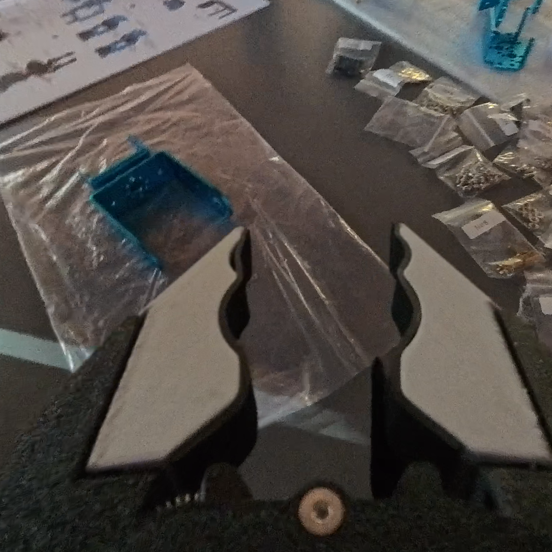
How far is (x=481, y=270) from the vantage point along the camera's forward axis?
212 millimetres

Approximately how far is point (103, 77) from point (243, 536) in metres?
0.400

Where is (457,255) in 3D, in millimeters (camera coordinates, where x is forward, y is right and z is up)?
(219, 112, 12)

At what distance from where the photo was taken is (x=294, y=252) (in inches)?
9.34

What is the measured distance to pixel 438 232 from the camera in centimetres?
23.0

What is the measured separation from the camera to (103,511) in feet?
0.196

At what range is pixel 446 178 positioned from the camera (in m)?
0.250

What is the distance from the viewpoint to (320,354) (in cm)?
20.2

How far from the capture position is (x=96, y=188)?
0.862 ft

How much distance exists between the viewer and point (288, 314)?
216 mm

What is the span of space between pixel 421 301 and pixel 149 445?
0.065 meters

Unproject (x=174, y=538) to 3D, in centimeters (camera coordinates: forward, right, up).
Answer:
(5.2, -1.2, -3.3)

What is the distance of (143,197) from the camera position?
0.273 meters

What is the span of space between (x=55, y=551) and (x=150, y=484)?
13mm

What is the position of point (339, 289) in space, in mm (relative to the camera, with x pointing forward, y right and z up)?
(220, 39, -7)
